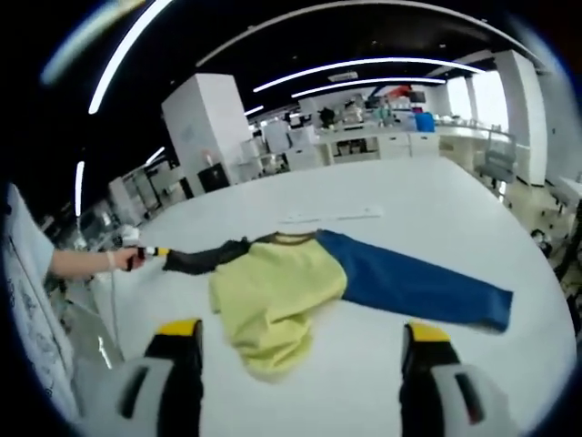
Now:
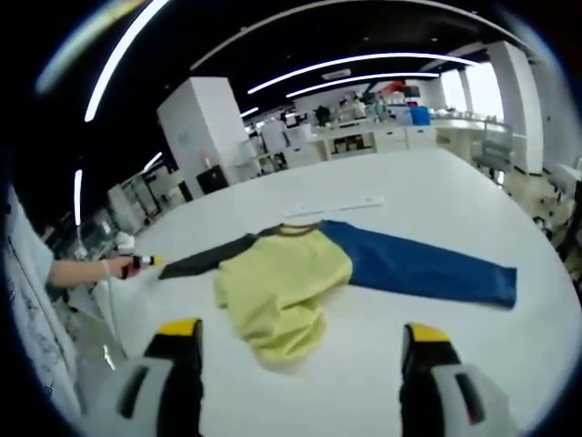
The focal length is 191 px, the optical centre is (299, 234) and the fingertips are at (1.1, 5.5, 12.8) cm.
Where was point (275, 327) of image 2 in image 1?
[262, 341]
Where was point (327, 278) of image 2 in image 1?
[321, 291]
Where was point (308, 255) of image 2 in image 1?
[303, 265]
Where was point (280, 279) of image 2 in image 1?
[274, 288]
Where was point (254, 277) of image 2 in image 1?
[247, 284]
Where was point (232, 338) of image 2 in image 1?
[224, 344]
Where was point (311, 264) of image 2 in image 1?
[305, 275]
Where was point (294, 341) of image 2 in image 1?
[282, 354]
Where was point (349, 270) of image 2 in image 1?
[343, 284]
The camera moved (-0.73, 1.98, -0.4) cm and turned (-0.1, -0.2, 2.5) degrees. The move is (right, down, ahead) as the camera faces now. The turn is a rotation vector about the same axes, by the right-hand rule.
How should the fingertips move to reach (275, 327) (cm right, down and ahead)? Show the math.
Same point in image 1: (262, 341)
Lens distortion: too large to triangulate
Depth by eye ≈ 23.0 cm
Right of the camera ≈ -3.2 cm
Down from the camera ≈ 12.1 cm
Offset = (right, down, depth) − fingertips = (-3.2, 12.1, 23.0) − (1.1, 5.5, 12.8) = (-4.3, 6.6, 10.2) cm
If I closed now, would that point be between the fingertips? no
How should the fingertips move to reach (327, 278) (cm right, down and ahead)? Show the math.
Same point in image 1: (321, 291)
Lens distortion: too large to triangulate
Depth by eye ≈ 30.3 cm
Right of the camera = (x − centre x) × depth ÷ focal length = (327 − 299) × 30.3 ÷ 191 = 4.4 cm
Down from the camera = (y − centre y) × depth ÷ focal length = (278 − 234) × 30.3 ÷ 191 = 7.0 cm
Offset = (right, down, depth) − fingertips = (4.4, 7.0, 30.3) − (1.1, 5.5, 12.8) = (3.3, 1.5, 17.5) cm
If I closed now, would that point be between the fingertips? no
